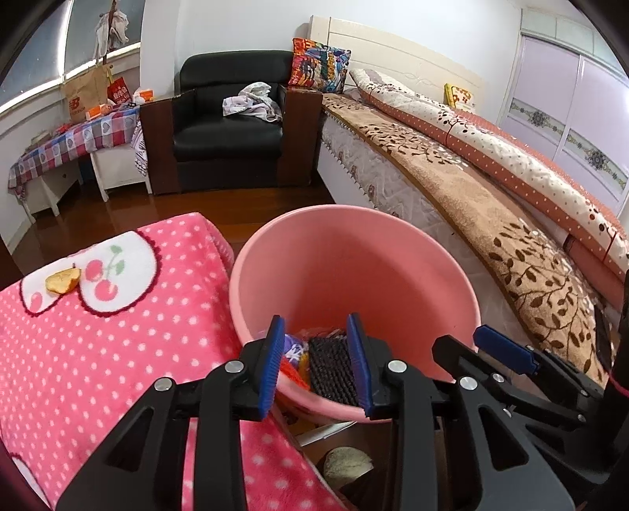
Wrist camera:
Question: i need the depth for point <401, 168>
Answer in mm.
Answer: 549 mm.

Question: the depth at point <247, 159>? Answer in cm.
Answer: Approximately 108.7 cm.

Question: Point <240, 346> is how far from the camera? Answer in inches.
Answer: Estimated at 6.8 in.

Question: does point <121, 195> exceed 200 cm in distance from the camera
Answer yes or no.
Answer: no

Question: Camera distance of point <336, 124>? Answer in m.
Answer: It's about 0.933 m away.

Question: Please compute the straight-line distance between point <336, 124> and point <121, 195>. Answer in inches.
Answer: I get 51.7 in.

